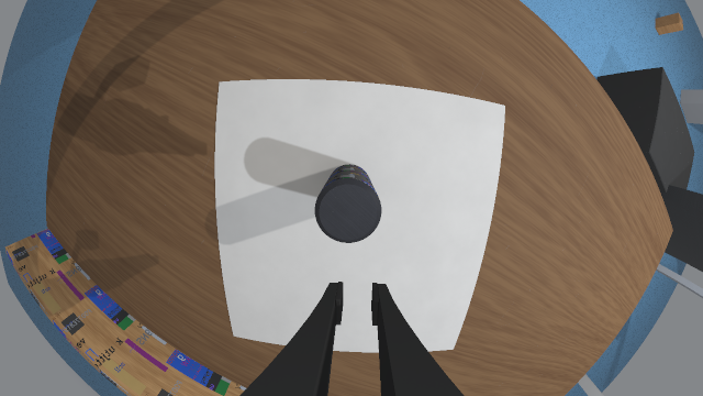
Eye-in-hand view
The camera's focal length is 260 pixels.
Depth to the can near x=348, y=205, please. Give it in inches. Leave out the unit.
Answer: 7.9
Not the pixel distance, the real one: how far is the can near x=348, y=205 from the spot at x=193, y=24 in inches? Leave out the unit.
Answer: 14.3
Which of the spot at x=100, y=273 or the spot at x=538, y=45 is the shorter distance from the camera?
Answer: spot at x=538, y=45
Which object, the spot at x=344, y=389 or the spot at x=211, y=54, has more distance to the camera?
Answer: spot at x=344, y=389
